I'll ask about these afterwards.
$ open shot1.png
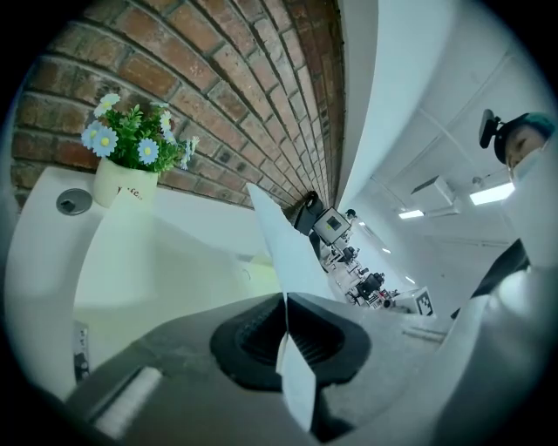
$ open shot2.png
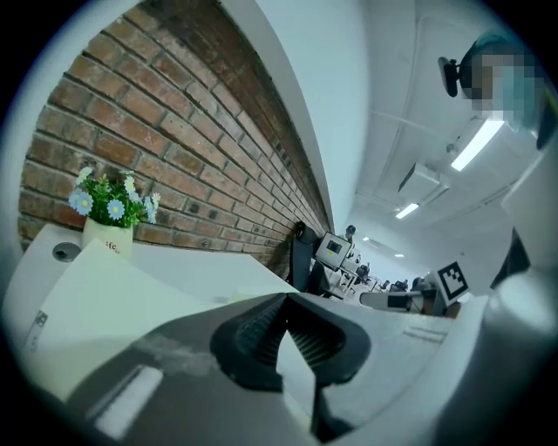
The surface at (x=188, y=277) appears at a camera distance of 293mm.
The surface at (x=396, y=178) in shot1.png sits 2379mm from the camera.
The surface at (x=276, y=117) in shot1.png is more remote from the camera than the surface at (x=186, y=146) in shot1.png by 182mm.
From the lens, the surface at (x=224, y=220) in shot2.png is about 513mm away.
